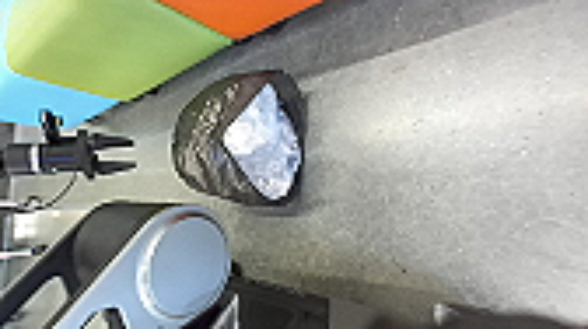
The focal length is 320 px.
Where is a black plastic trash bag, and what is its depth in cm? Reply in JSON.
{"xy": [239, 127], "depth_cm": 61.2}
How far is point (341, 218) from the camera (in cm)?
68.8
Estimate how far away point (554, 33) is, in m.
0.499
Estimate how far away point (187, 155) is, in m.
0.741
